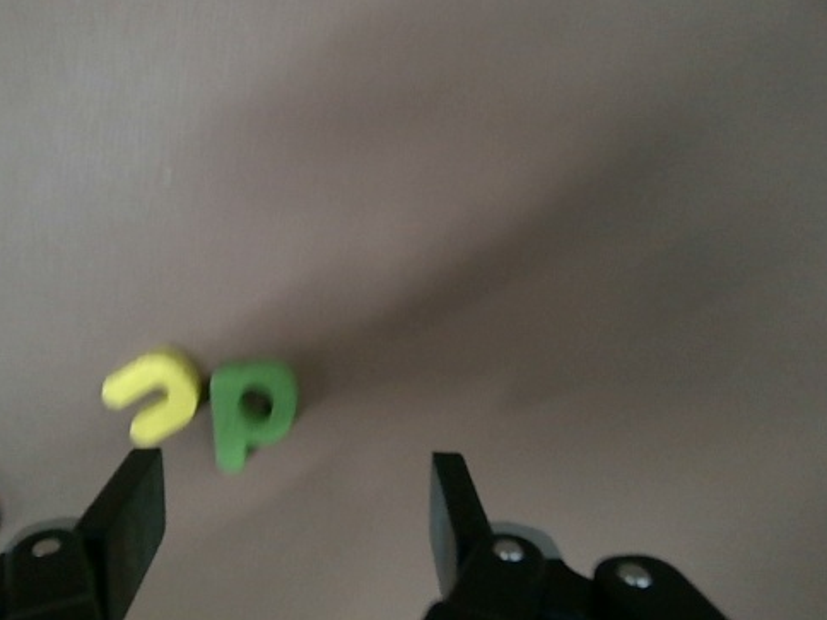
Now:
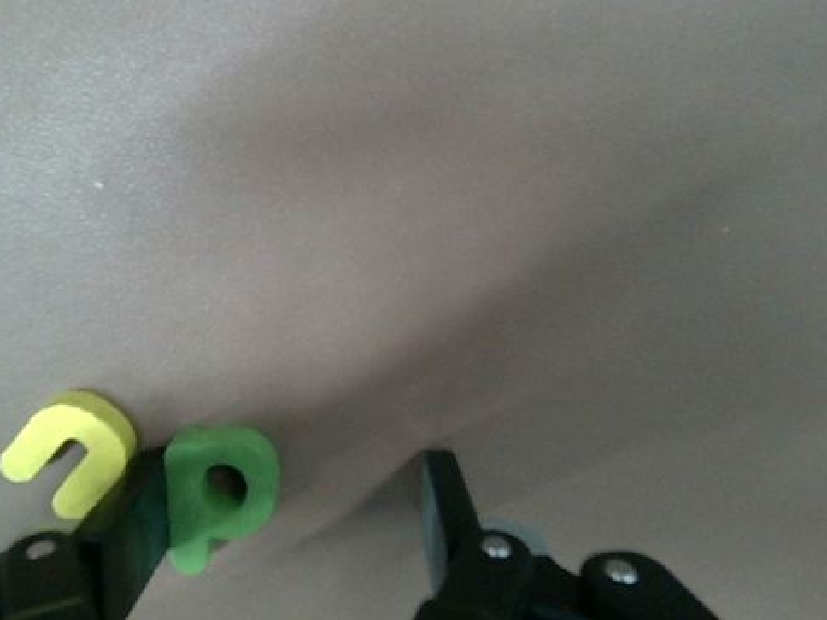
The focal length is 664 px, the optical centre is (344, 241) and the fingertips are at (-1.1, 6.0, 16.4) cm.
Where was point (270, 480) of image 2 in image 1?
[291, 401]
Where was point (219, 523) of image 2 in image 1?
[252, 433]
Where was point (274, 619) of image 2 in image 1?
[301, 503]
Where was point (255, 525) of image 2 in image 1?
[280, 432]
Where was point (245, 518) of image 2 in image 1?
[271, 428]
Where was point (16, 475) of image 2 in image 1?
[114, 405]
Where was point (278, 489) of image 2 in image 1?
[297, 406]
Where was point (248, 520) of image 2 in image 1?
[274, 429]
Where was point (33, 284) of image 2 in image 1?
[119, 253]
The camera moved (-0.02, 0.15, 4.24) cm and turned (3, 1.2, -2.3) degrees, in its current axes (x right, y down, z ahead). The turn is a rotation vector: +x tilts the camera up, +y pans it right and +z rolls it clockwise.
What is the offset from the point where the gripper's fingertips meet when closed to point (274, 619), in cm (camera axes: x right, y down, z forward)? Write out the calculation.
Match in image 1: (301, 503)
Lens distortion: small
Without the rotation = (301, 503) rotated by (-3, -1.2, 2.3) degrees = (274, 542)
Shift in y = 542 - 619 = -77 px
Pixels from centre = 542 - 241 = 301 px
Depth = (focal length * move down - pixels from centre * move ahead) / shift = (664 * 0.15 - 301 * 4.24) / (-77) = (99.6 - 1276.24) / (-77) = -1176.64 / (-77) = 15.3 cm
Right of the camera = (x - centre x) * depth / focal length = (274 - 344) * 15.3 / 664 = -1.6 cm
Down from the camera = (y - centre y) * depth / focal length = (619 - 241) * 15.3 / 664 = 8.7 cm
Offset = (right, down, depth) - fingertips = (-1.6, 8.7, 15.3) - (-1.1, 6.0, 16.4) = (-0.5, 2.7, -1.1) cm
Would closing now pinch that exact spot? no
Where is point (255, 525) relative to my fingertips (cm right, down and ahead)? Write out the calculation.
Match in image 1: (280, 432)
Lens distortion: small
Without the rotation = (280, 432) rotated by (-3, -1.2, 2.3) degrees = (256, 468)
Shift in y = 468 - 525 = -57 px
Pixels from centre = 468 - 241 = 227 px
Depth = (focal length * move down - pixels from centre * move ahead) / shift = (664 * 0.15 - 227 * 4.24) / (-57) = (99.6 - 962.48) / (-57) = -862.88 / (-57) = 15.1 cm
Right of the camera = (x - centre x) * depth / focal length = (255 - 344) * 15.1 / 664 = -2.0 cm
Down from the camera = (y - centre y) * depth / focal length = (525 - 241) * 15.1 / 664 = 6.5 cm
Offset = (right, down, depth) - fingertips = (-2.0, 6.5, 15.1) - (-1.1, 6.0, 16.4) = (-0.9, 0.5, -1.3) cm
Would closing now pinch that exact spot? yes
